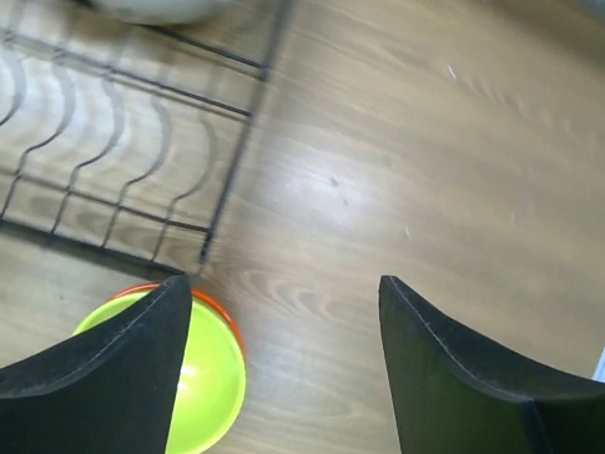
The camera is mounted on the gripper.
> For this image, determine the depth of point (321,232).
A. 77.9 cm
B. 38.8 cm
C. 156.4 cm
B
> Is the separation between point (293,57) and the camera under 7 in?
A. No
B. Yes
A
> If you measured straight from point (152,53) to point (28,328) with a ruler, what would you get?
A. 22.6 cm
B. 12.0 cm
A
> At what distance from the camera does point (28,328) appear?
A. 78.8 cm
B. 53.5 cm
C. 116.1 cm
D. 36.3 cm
D
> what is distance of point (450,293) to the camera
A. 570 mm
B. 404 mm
B
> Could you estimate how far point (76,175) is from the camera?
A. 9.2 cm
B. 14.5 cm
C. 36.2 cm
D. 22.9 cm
C
